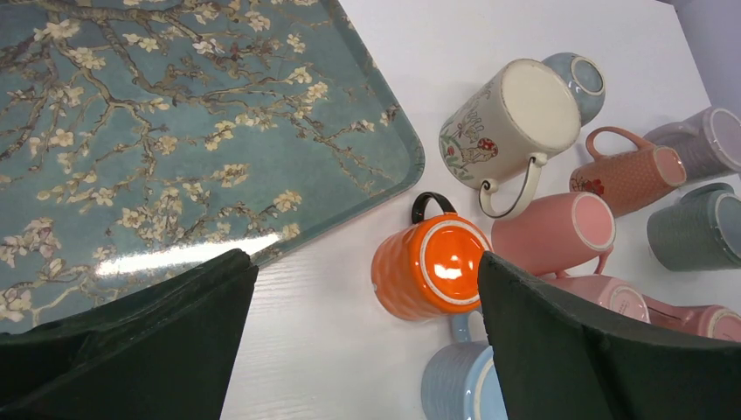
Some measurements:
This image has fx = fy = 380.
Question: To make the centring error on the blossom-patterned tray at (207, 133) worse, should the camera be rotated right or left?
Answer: right

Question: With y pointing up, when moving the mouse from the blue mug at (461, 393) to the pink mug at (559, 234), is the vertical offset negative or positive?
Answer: positive

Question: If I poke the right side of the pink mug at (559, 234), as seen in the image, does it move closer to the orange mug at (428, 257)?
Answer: yes

